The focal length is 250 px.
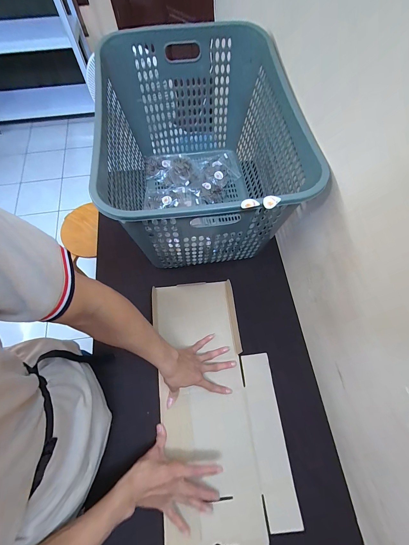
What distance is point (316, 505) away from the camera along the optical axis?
56.6 centimetres

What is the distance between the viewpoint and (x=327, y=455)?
2.023 feet

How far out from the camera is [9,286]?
0.22 meters

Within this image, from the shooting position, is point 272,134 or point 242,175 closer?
point 272,134

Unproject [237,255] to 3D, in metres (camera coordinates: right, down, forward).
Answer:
(0.091, -0.046, 0.696)

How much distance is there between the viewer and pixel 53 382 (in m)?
0.42

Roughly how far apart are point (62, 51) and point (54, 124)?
1.737 feet

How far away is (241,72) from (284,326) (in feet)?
2.47

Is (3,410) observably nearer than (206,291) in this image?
Yes

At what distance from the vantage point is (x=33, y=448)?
0.31 metres

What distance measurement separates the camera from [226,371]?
24.70 inches

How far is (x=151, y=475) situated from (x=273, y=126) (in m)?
0.83

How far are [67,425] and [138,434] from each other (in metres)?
0.20

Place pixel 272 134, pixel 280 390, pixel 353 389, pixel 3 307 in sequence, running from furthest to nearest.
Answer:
pixel 280 390 > pixel 272 134 > pixel 353 389 > pixel 3 307

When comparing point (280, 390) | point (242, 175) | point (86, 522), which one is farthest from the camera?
point (242, 175)

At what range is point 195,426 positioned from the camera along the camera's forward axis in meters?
0.59

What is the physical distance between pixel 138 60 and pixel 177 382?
2.801ft

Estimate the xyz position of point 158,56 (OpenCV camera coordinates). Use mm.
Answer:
(-127, -603, 698)

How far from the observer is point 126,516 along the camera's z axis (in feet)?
1.45

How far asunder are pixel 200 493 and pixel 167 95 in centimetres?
102.5

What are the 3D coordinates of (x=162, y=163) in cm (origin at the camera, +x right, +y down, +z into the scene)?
(-14.4, -38.0, 86.7)

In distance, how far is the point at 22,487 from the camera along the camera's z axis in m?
0.28

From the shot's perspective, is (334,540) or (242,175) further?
(242,175)
